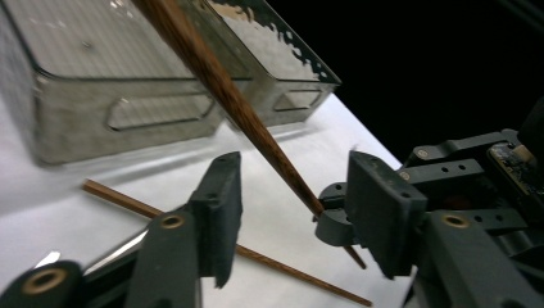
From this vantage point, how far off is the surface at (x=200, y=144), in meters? ~0.268 meters
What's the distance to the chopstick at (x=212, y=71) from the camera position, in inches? ~2.6 inches
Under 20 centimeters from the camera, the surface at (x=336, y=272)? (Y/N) N
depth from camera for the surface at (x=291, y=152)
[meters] ~0.343 meters
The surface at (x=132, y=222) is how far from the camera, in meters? ~0.186 meters
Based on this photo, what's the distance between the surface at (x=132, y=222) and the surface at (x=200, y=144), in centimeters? ~10.2 centimeters
